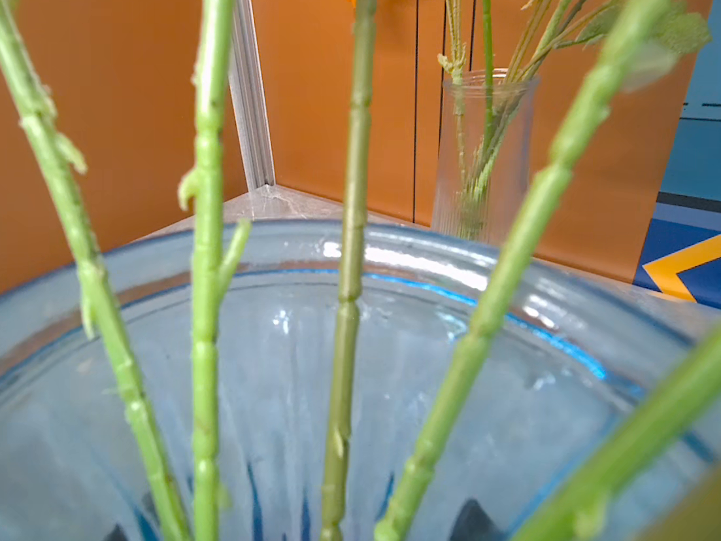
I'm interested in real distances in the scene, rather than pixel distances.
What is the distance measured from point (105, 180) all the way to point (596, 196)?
0.657 metres

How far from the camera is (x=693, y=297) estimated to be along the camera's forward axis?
47.9 cm

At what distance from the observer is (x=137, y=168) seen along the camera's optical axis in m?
0.672

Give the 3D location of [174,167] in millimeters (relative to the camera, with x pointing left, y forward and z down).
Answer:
(321, 721, -166)

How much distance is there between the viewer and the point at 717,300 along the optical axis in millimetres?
468

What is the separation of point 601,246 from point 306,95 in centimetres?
46.5

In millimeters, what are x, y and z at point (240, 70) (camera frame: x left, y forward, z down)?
(215, 752, -326)

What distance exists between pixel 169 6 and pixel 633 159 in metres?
0.648

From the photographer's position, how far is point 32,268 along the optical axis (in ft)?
1.929

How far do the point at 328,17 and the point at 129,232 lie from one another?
438mm

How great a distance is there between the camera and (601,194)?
497 mm

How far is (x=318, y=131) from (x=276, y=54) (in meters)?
0.137

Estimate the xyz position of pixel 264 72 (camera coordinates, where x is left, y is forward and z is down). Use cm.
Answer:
(17.3, 75.6, -32.3)

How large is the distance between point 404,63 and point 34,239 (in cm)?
56.4

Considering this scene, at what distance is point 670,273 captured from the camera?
0.486 metres

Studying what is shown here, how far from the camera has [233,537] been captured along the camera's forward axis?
0.216 metres

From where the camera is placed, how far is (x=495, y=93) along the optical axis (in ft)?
1.092

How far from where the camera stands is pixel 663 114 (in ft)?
1.442
